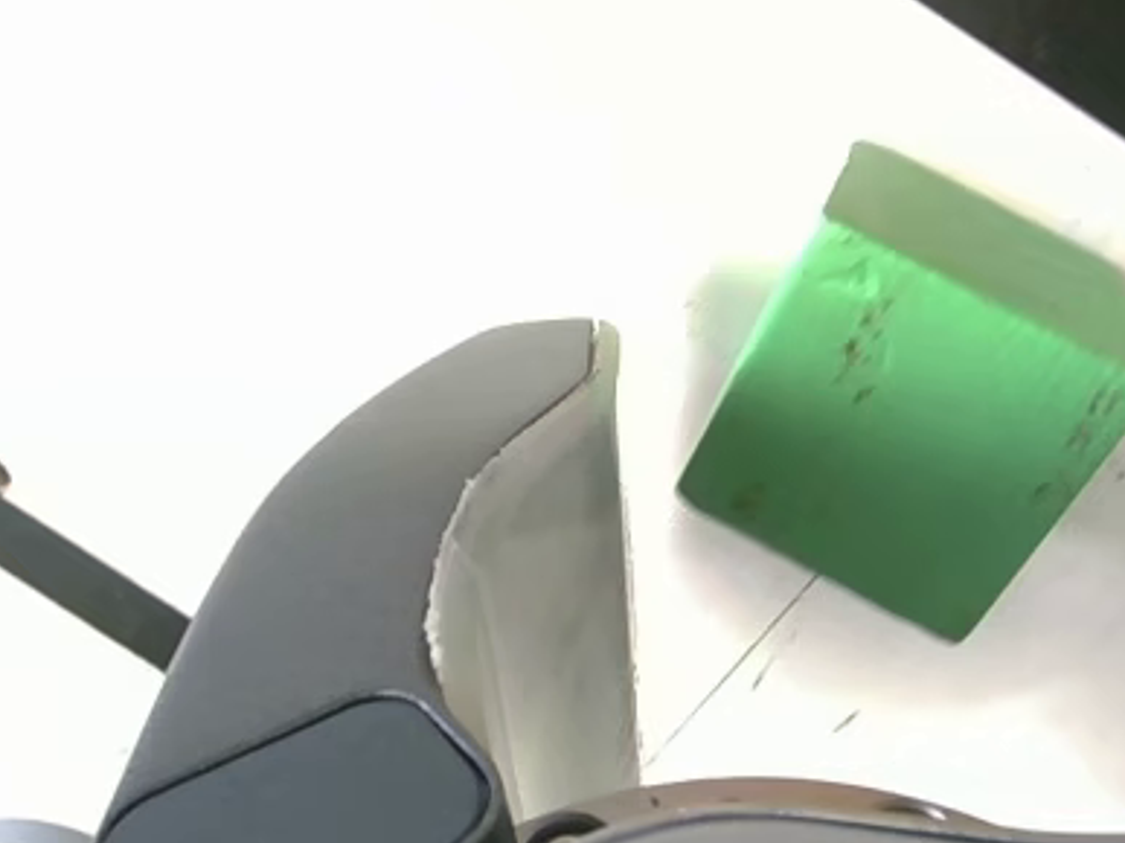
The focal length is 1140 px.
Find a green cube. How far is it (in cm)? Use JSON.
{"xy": [922, 393], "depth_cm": 12.3}
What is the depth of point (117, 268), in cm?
19.8
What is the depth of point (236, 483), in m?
0.212
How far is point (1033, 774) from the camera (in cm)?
19.0
